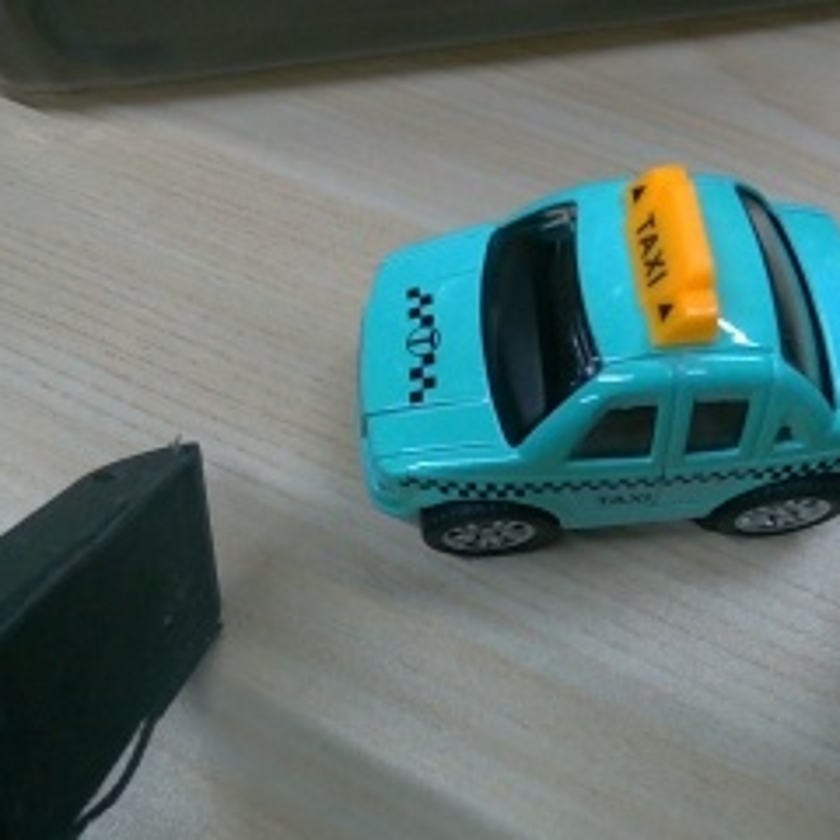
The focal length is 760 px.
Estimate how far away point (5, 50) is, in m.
0.131
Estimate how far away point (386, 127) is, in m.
0.137
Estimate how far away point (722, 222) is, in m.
0.083
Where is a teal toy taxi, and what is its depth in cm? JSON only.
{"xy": [635, 369], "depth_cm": 7.6}
